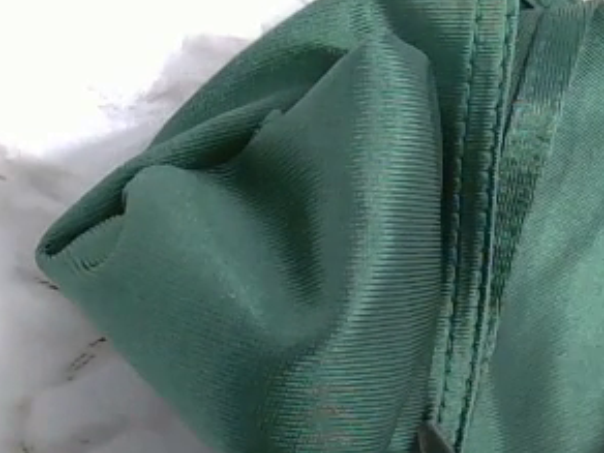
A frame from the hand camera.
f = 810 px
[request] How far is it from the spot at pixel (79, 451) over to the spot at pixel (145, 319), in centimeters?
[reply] It comes to 3.3 cm.
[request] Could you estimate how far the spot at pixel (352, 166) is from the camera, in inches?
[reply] The depth is 4.8 in.
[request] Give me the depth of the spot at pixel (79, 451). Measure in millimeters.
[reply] The camera is 132 mm from the spot at pixel (79, 451).
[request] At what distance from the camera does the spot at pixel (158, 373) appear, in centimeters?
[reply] Looks like 11.6 cm.
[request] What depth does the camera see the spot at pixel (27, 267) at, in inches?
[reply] Approximately 4.9 in.
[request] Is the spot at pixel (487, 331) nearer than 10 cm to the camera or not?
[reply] nope
